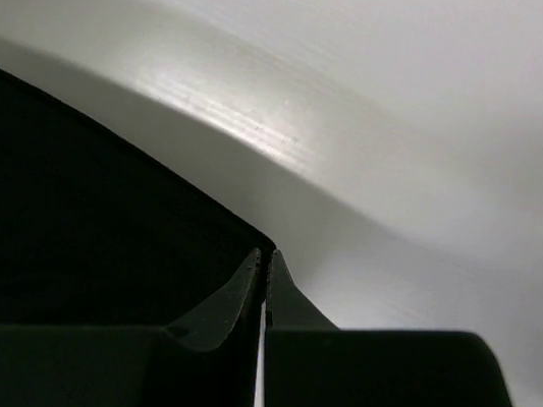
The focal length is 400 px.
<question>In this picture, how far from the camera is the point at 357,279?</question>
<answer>25.4 centimetres</answer>
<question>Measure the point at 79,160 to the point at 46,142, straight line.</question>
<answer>3.0 centimetres</answer>
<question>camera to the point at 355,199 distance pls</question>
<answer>24.8 centimetres</answer>
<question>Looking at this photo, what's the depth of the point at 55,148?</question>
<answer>28.8 centimetres</answer>
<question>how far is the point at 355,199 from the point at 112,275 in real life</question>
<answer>18.1 centimetres</answer>
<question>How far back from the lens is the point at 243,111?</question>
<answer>25.8 centimetres</answer>
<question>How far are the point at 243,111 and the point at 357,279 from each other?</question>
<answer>13.0 centimetres</answer>
